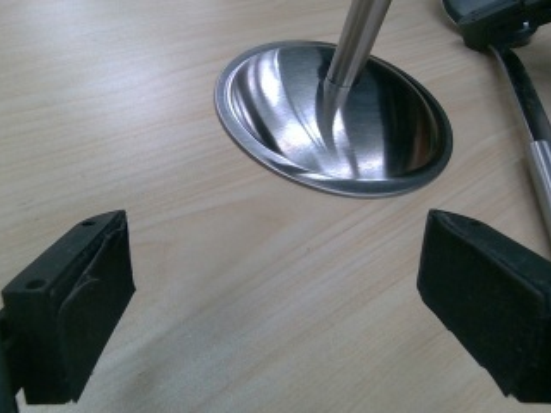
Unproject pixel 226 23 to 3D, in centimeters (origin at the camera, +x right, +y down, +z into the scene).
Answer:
(-3.8, -14.1, 28.4)

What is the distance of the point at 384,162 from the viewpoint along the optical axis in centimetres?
21.1

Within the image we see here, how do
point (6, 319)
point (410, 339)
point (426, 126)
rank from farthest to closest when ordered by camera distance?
1. point (426, 126)
2. point (410, 339)
3. point (6, 319)

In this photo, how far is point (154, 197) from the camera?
0.172 m

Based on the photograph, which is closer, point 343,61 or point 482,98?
point 343,61

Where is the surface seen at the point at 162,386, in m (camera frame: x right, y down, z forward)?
(-0.039, 0.062, 0.124)

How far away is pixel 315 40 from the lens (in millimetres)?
292

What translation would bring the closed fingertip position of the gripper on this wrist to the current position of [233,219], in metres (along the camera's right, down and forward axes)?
(-0.018, -0.002, 0.059)

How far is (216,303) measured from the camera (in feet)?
0.481

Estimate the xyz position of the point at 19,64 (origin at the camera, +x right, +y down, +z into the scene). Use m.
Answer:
(-0.155, -0.087, 0.212)

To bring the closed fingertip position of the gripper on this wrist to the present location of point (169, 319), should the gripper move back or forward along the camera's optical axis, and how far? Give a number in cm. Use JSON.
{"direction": "forward", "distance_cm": 2.5}

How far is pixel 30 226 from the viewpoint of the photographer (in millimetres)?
150

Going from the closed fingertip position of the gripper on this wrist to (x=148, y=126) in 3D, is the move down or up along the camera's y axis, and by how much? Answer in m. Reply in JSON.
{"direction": "up", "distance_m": 0.052}

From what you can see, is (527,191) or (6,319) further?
(527,191)

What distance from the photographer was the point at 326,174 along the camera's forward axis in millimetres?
197

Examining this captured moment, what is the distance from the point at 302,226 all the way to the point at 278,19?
20.3 cm

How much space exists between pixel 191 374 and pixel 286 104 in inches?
6.21

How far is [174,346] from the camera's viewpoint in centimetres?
13.3

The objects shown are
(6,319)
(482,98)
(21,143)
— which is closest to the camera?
(6,319)

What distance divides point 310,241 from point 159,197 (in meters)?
0.074

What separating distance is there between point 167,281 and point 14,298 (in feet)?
0.298

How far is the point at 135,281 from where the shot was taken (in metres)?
0.145

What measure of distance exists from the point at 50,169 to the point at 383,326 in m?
0.166

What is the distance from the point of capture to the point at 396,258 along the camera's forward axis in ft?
0.584

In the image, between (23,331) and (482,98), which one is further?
(482,98)

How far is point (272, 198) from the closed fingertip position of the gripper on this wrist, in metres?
0.072

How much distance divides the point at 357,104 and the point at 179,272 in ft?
0.497
